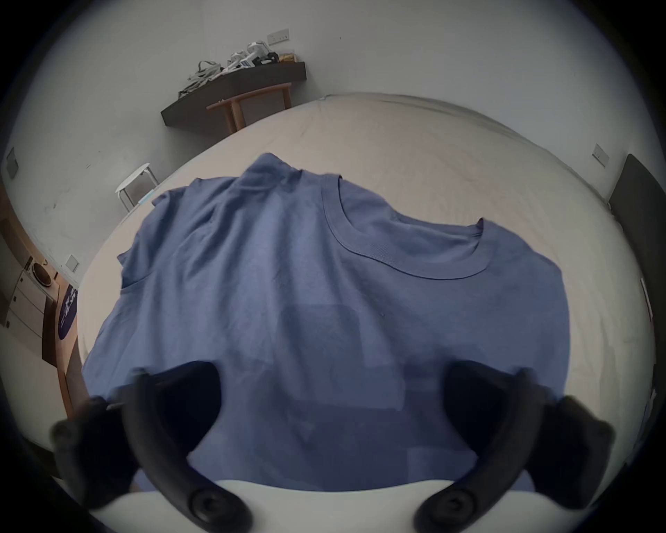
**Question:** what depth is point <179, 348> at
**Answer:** About 139 mm

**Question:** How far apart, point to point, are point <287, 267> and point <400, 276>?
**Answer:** About 102 mm

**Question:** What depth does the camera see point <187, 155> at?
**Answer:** About 1188 mm

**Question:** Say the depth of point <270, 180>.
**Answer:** About 212 mm

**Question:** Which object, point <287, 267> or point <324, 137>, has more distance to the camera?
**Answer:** Point <324, 137>

